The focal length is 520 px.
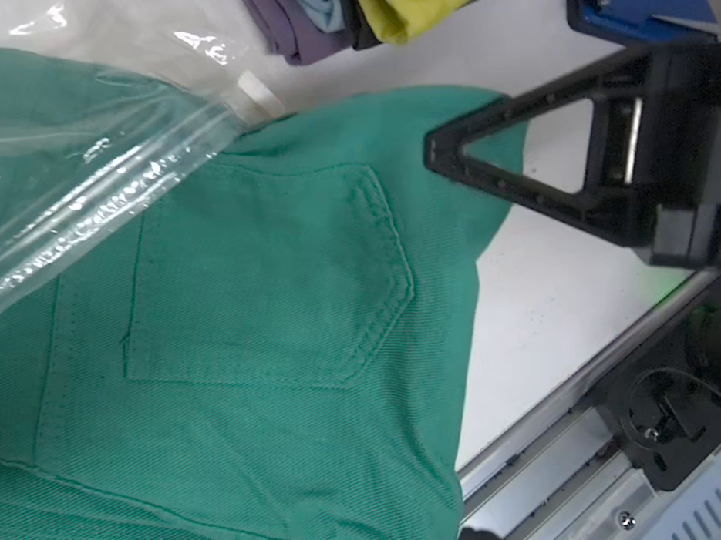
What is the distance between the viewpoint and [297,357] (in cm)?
27.9

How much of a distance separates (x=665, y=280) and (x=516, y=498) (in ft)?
0.616

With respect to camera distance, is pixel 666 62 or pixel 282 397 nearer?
pixel 666 62

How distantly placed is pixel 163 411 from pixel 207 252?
8.2cm

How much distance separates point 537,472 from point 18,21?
1.349 ft

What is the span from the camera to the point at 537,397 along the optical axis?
0.377m

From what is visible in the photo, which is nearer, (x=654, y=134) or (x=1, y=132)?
(x=654, y=134)

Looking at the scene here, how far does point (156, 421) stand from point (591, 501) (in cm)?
27.6

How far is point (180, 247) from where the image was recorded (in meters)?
0.265

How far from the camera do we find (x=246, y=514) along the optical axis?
259 millimetres

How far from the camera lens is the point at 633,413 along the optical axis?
390mm

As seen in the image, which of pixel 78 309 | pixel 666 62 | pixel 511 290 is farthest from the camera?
pixel 511 290

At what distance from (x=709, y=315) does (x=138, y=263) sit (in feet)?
1.226

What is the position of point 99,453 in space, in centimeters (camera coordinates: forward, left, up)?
(23.1, 12.7, -8.5)

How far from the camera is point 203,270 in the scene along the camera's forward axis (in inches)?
10.55

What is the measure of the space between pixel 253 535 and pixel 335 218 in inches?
6.14

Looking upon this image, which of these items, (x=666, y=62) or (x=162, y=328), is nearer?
(x=666, y=62)

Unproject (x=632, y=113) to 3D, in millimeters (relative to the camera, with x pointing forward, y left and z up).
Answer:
(218, -90, 52)

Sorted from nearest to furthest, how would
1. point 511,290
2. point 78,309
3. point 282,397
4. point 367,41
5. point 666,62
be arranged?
point 666,62, point 78,309, point 282,397, point 367,41, point 511,290

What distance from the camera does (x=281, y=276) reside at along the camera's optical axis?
277mm

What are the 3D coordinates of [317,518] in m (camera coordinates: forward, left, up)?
(0.272, 0.025, -0.120)

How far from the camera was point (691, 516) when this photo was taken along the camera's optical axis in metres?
0.402

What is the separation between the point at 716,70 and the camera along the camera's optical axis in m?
0.211
